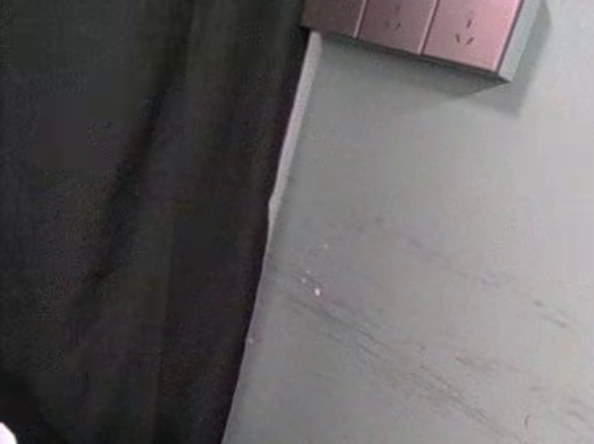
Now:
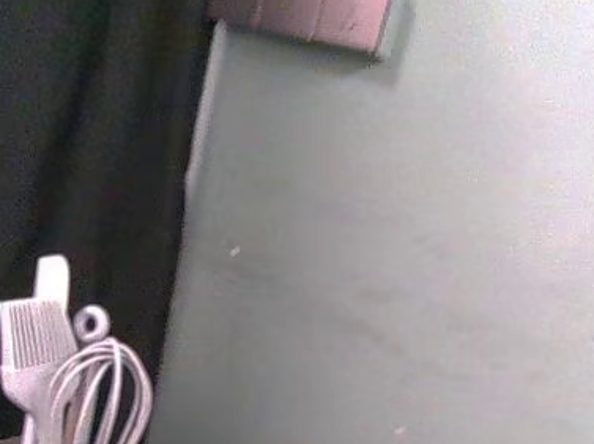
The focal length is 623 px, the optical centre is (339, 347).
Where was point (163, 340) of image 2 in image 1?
[236, 381]
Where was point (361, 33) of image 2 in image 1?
[481, 47]
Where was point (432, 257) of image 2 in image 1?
[548, 326]
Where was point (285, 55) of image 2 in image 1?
[387, 71]
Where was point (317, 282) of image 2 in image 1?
[406, 338]
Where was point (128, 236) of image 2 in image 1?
[201, 269]
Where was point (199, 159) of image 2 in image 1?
[283, 185]
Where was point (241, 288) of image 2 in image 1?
[321, 334]
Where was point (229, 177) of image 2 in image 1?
[315, 207]
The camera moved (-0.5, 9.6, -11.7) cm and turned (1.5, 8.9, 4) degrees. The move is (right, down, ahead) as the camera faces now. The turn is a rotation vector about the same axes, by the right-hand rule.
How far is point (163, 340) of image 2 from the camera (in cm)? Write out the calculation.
In image 1: (236, 381)
Lens distortion: small
Without the rotation = (236, 381) rotated by (-1.5, -8.9, -4) degrees = (136, 410)
Parallax in y = 410 - 340 = 70 px
Pixels from centre = 410 - 347 = 63 px
Depth = (focal length * move down - pixels from centre * move ahead) / parallax = (623 * 9.6 - 63 * (-11.7)) / 70 = (5980.8 - (-737.1)) / 70 = 6717.9 / 70 = 96.0 cm
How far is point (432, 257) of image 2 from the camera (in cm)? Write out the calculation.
In image 1: (548, 326)
Lens distortion: small
Without the rotation = (548, 326) rotated by (-1.5, -8.9, -4) degrees = (444, 332)
Parallax in y = 332 - 257 = 75 px
Pixels from centre = 332 - 347 = -15 px
Depth = (focal length * move down - pixels from centre * move ahead) / parallax = (623 * 9.6 - (-15) * (-11.7)) / 75 = (5980.8 - 175.5) / 75 = 5805.3 / 75 = 77.4 cm
